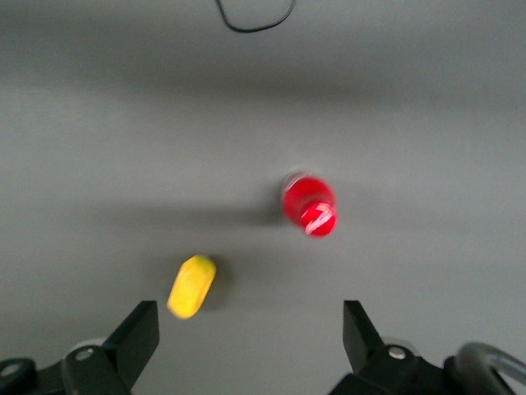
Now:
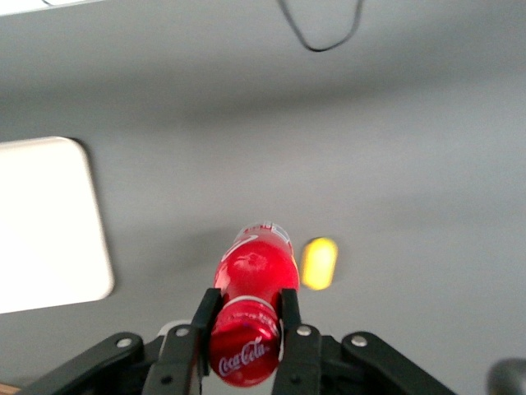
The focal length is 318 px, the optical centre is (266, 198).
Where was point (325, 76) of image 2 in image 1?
[243, 63]
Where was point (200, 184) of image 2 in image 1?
[72, 161]
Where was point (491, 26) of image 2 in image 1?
[458, 46]
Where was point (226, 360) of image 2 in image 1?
moved
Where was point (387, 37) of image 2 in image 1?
[327, 32]
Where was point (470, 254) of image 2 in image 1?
[384, 317]
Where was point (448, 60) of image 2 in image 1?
[398, 76]
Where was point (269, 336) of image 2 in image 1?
moved
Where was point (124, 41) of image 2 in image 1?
out of view
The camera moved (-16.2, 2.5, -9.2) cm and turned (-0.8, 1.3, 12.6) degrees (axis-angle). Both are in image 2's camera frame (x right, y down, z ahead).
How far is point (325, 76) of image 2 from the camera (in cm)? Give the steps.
Same point in image 1: (243, 63)
Lens distortion: small
Corrected for the turn = (243, 63) rotated by (0.8, -1.3, -12.6) degrees = (206, 67)
Shift in x = 206 - 325 = -119 px
Pixels from centre = 206 - 266 = -60 px
Depth = (focal length · move right - pixels from centre · move ahead) / shift = (318 · (-16.2) - (-60) · (-9.2)) / (-119) = (-5151.6 - 552) / (-119) = -5703.6 / (-119) = 47.9 cm
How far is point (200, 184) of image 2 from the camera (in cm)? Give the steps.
Same point in image 1: (72, 161)
Lens distortion: small
Corrected for the turn = (72, 161) rotated by (0.8, -1.3, -12.6) degrees = (58, 201)
Shift in x = 58 - 200 = -142 px
Pixels from centre = 58 - 266 = -208 px
Depth = (focal length · move right - pixels from centre · move ahead) / shift = (318 · (-16.2) - (-208) · (-9.2)) / (-142) = (-5151.6 - 1913.6) / (-142) = -7065.2 / (-142) = 49.8 cm
